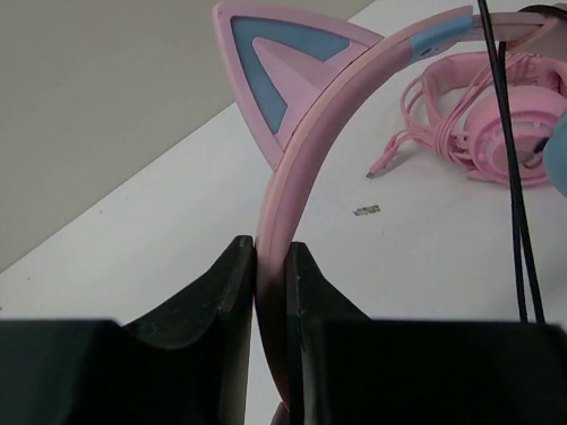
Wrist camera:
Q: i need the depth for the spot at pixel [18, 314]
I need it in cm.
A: 66.8 centimeters.
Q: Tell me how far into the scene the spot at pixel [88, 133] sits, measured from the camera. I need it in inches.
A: 25.1 inches.
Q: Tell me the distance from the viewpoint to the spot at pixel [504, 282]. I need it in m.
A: 0.433 meters.
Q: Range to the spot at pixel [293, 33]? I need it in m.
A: 0.128 meters.
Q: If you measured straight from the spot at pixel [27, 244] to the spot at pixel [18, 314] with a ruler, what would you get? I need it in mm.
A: 114 millimeters.
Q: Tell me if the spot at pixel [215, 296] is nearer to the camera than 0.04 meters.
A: No.
